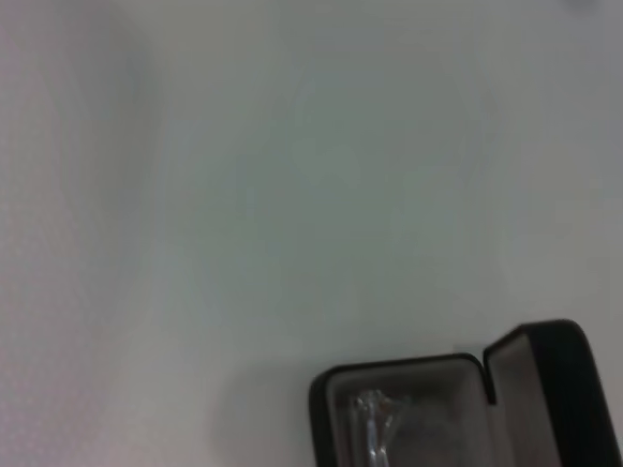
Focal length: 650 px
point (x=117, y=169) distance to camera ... 21.7 centimetres
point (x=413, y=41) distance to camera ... 26.5 centimetres
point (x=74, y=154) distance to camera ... 21.5 centimetres
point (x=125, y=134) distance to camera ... 22.1 centimetres
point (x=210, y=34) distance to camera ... 23.9 centimetres
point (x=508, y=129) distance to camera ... 26.6 centimetres
